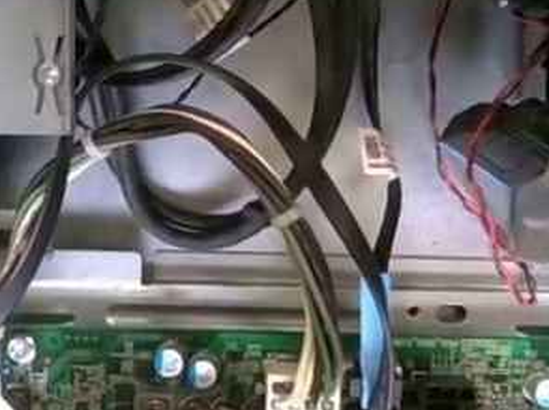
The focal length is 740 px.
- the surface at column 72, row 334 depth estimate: 8.2 inches
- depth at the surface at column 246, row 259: 8.7 inches
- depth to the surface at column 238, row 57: 8.6 inches
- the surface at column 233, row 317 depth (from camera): 8.5 inches
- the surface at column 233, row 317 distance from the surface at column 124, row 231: 1.6 inches
